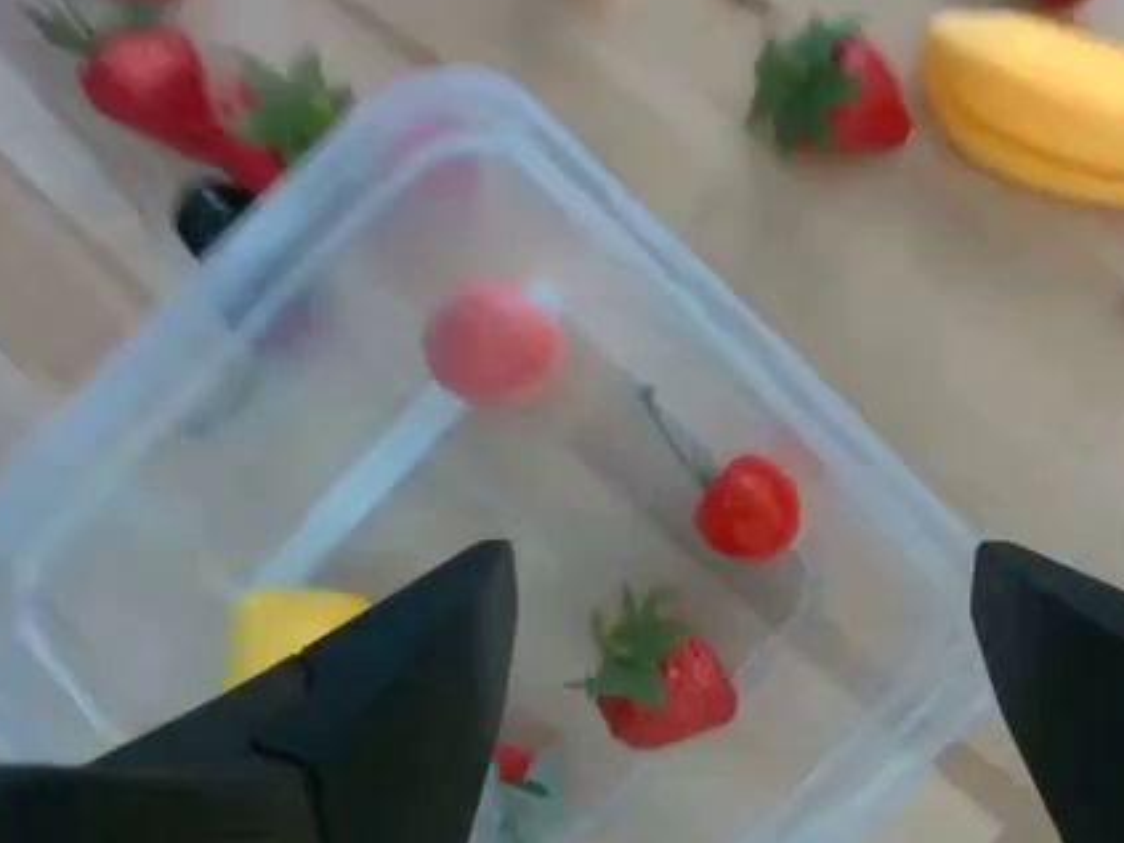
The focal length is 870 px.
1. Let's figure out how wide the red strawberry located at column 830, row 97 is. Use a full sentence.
The physical width of the red strawberry located at column 830, row 97 comes out to 35 millimetres.
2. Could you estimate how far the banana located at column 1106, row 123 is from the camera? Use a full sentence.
Looking through the camera, the banana located at column 1106, row 123 is about 203 millimetres away.
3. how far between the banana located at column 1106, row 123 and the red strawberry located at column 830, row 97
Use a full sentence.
Taking depth into account, the banana located at column 1106, row 123 and the red strawberry located at column 830, row 97 are 65 millimetres apart.
